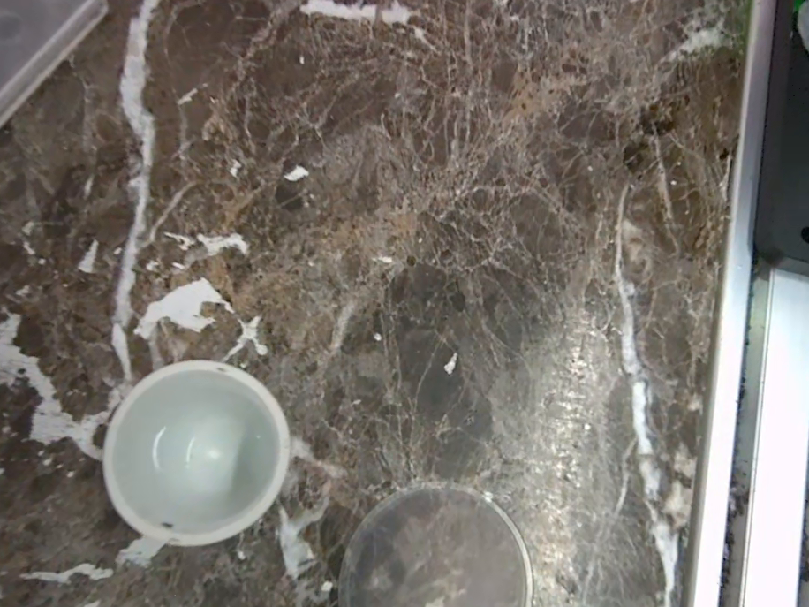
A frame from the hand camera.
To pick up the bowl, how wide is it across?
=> About 4.5 cm
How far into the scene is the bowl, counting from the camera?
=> About 17.1 cm
